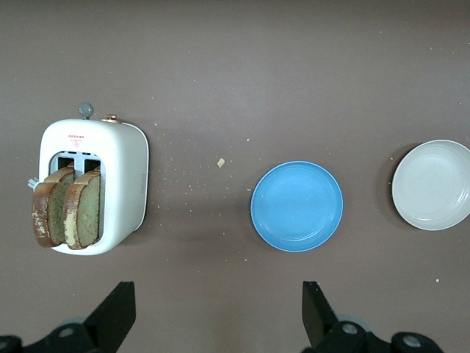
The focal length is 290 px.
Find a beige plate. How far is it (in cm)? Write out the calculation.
Pixel: (432, 185)
Edges: (430, 141), (430, 230)
Size in pixels = 230 - 141 = 89 px
Actual size ≈ 19.5 cm
Depth = focal length × actual size / size in pixels = 290 × 19.5 / 89 = 63.5 cm
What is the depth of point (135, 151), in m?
0.518
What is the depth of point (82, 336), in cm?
10.1
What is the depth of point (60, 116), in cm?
58.8
